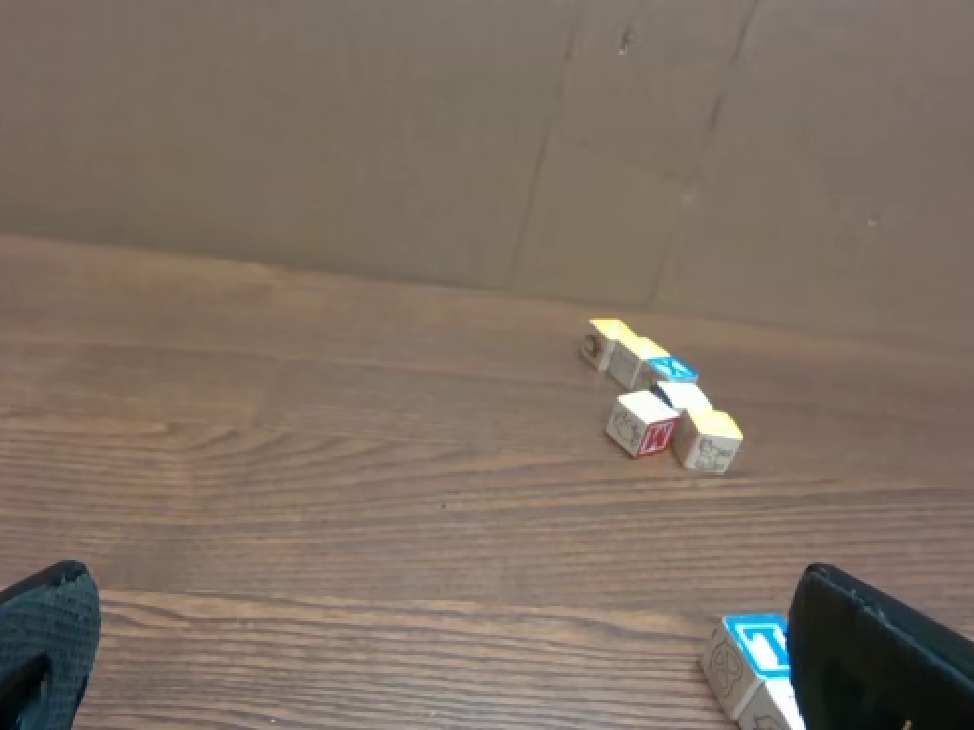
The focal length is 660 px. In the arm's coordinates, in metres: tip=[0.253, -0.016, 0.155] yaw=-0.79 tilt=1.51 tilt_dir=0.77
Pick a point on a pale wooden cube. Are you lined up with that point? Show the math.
Pale wooden cube: at (709, 439)
Spot straight below the gripper: below the image
Gap right in the image ≈ 0.202 m
Gap up in the image ≈ 0.275 m
Image right, in the arm's axes = (cos(yaw), sin(yaw)) = (cos(-0.79), sin(-0.79)) = (0.704, -0.710)
Image up, in the arm's axes = (-sin(yaw), cos(yaw)) = (0.710, 0.704)
Move = gap right · image right + gap up · image up = 0.202 · (0.704, -0.710) + 0.275 · (0.710, 0.704) = (0.337, 0.050) m
Goal = tip + move = (0.253, -0.016) + (0.337, 0.050) = (0.590, 0.034) m
Length of the move = √(0.337² + 0.050²) = 0.341 m
Lined up (within 0.02 m)? 0.341 ≥ 0.02, so no
